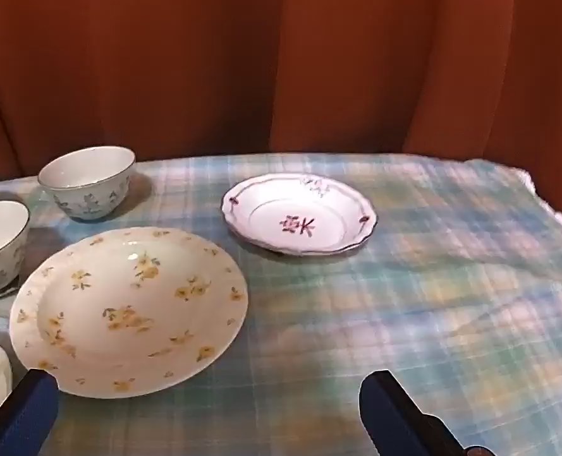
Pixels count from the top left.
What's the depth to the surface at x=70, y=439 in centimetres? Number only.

22.0

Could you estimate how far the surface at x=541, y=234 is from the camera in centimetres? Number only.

52.6

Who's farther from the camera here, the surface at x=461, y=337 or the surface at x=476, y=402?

surface at x=461, y=337

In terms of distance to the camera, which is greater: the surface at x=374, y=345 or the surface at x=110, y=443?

surface at x=374, y=345

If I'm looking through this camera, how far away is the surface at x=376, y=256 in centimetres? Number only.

43.8

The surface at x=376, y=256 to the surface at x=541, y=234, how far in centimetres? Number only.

32.7

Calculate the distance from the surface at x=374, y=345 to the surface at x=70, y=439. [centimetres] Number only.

26.1

